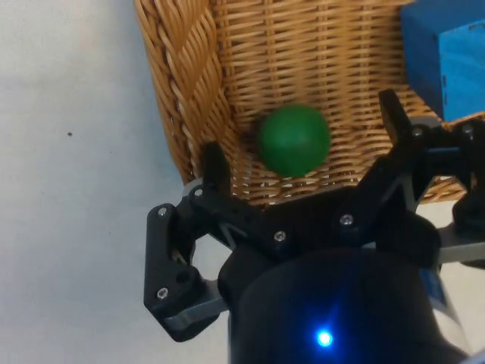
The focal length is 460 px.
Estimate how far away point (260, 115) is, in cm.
29.0
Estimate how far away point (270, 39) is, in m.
0.262
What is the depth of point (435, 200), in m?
0.281
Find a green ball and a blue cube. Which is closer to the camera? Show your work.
Green ball: pixel (293, 140), depth ~ 26.2 cm
Blue cube: pixel (447, 58), depth ~ 22.2 cm
Compare the depths: 22.2 < 26.2
Closer: blue cube
